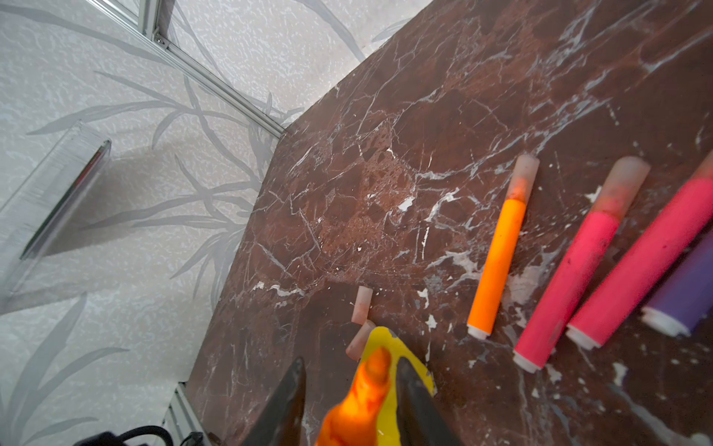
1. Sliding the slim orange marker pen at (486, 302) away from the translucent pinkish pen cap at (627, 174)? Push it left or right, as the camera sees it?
Left.
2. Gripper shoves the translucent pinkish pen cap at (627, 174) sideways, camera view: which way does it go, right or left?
Right.
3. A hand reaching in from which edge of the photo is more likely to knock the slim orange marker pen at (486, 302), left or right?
Right.
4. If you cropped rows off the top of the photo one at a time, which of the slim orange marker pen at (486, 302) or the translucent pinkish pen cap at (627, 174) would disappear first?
The translucent pinkish pen cap.
